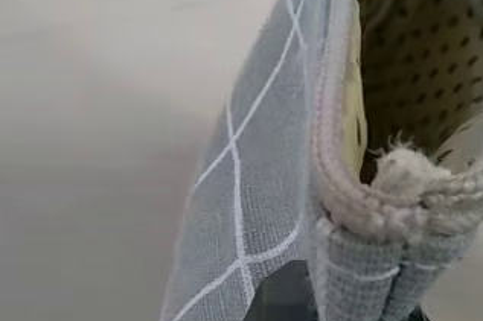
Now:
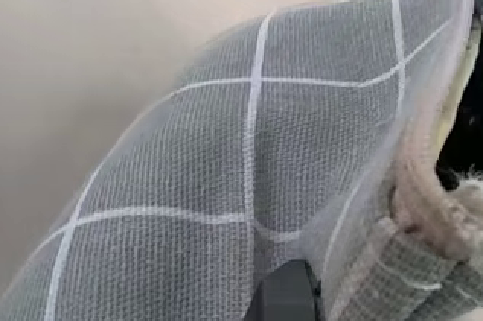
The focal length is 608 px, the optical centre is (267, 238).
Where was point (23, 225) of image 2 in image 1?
[108, 298]
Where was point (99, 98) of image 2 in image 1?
[151, 177]
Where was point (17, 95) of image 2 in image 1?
[85, 197]
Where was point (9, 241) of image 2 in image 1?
[99, 312]
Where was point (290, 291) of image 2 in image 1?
on the gripper
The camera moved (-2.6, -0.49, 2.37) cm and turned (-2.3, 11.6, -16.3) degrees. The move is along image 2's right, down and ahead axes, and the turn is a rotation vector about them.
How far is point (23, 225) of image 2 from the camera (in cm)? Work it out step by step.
Match in image 1: (108, 298)
Lens distortion: small
Without the rotation = (108, 298) rotated by (2.3, -11.6, 16.3) degrees = (-39, 208)
Disparity in x = -39 - 23 = -62 px
Pixels from centre = -39 - 267 = -306 px
Depth = (focal length · move right - pixels from centre · move ahead) / disparity = (608 · (-2.6) - (-306) · 2.37) / (-62) = (-1580.8 - (-725.22)) / (-62) = -855.58 / (-62) = 13.8 cm
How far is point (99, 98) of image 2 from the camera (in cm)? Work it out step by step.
Match in image 1: (151, 177)
Lens distortion: small
Without the rotation = (151, 177) rotated by (2.3, -11.6, 16.3) degrees = (45, 98)
Disparity in x = 45 - 99 = -54 px
Pixels from centre = 45 - 267 = -222 px
Depth = (focal length · move right - pixels from centre · move ahead) / disparity = (608 · (-2.6) - (-222) · 2.37) / (-54) = (-1580.8 - (-526.14)) / (-54) = -1054.66 / (-54) = 19.5 cm
